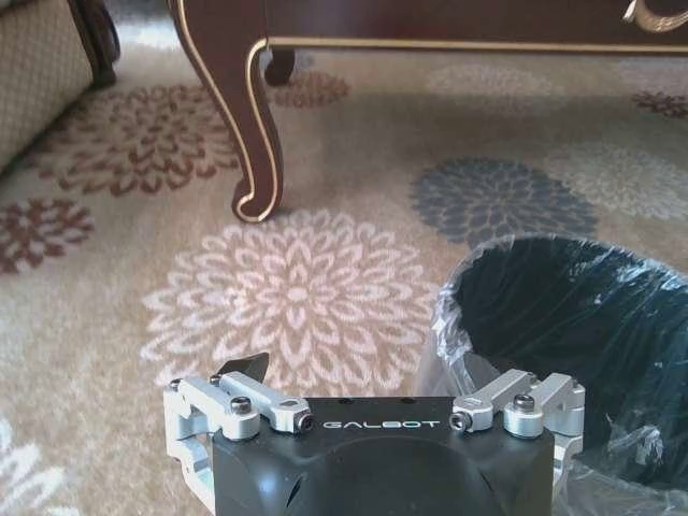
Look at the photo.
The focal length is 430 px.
Operator: Which lies at the greater depth: pixel (x=133, y=393) or the curved table leg @ (x=253, y=118)?
A: pixel (x=133, y=393) B: the curved table leg @ (x=253, y=118)
Robot: B
Operator: Estimate the camera's range to pixel (x=347, y=340).
A: 1.04m B: 0.60m
Robot: B
Operator: Pixel (x=30, y=127) or pixel (x=274, y=275), which one's closer?
A: pixel (x=30, y=127) B: pixel (x=274, y=275)
Robot: B
Operator: Is the camera more than 0.8m away from pixel (x=635, y=374)?
A: Yes B: No
Robot: B
Operator: Range to pixel (x=324, y=337)?
A: 0.90m B: 0.60m
Robot: B
Operator: What's the z-distance of pixel (x=41, y=252) from the camera?
A: 1.40m B: 0.71m C: 0.36m
Robot: B
Operator: Using depth, how far is pixel (x=30, y=127) from the curved table leg @ (x=253, y=118)?
A: 1.98m B: 0.86m C: 0.57m D: 1.31m
Robot: C
